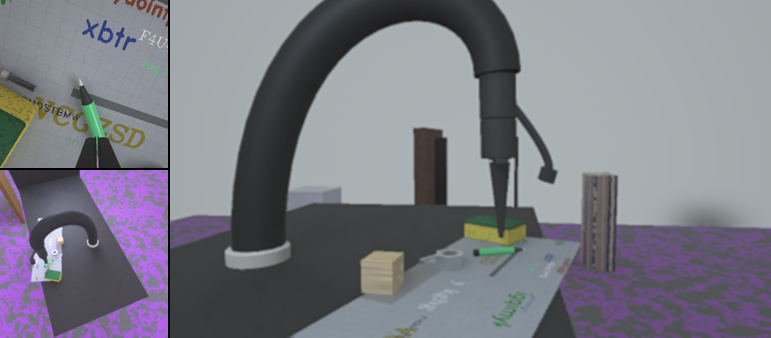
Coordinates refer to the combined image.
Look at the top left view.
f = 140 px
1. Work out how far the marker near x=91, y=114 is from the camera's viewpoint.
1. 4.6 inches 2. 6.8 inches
1
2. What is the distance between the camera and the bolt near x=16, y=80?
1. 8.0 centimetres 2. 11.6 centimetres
2
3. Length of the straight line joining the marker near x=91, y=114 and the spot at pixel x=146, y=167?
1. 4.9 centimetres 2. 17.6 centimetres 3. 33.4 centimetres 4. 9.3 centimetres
4
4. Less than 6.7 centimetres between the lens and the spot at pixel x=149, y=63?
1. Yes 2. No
2
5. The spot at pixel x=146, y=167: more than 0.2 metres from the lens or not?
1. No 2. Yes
1
